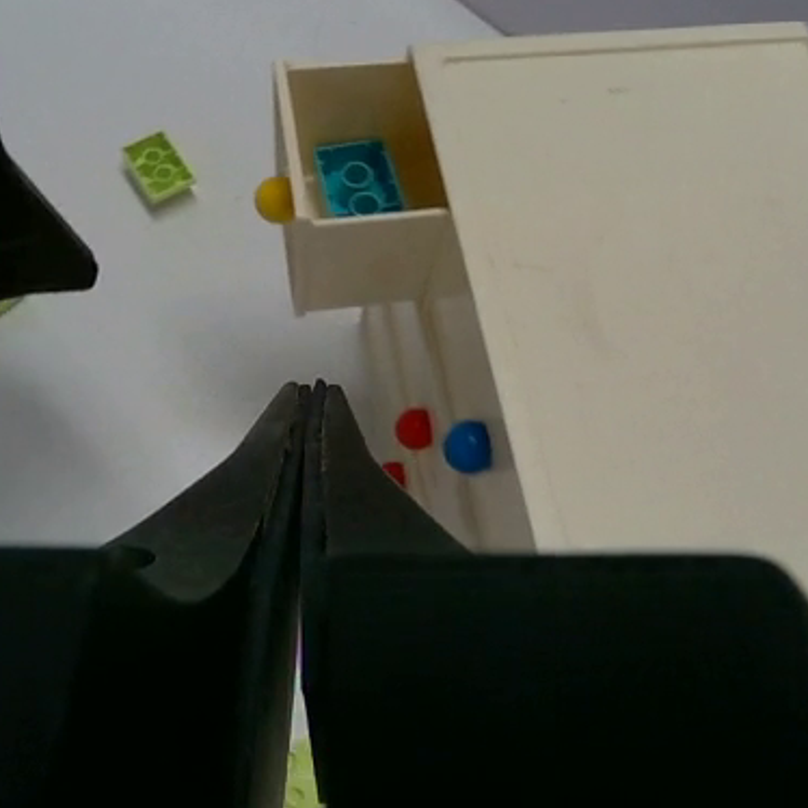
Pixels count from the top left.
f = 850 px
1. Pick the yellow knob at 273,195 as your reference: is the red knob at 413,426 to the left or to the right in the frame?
Right
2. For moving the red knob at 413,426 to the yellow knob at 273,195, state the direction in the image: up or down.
Up
